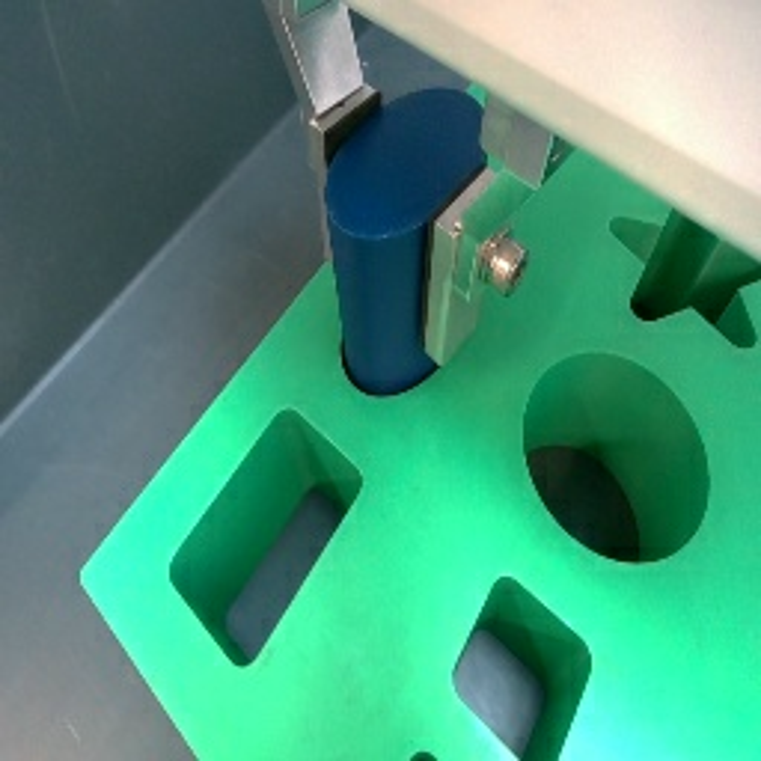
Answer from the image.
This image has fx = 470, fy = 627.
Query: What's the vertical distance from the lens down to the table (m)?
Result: 0.178
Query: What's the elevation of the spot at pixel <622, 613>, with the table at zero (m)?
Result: 0.047
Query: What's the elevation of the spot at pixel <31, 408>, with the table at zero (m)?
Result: 0.000
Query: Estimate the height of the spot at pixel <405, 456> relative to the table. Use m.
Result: 0.052
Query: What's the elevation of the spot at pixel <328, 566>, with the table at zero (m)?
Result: 0.048
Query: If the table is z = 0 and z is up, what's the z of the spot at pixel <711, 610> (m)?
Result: 0.047
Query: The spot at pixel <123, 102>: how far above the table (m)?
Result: 0.058
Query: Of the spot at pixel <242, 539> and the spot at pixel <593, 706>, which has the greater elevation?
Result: spot at pixel <593, 706>
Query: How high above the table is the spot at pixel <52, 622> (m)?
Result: 0.000
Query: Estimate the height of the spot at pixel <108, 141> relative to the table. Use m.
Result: 0.051
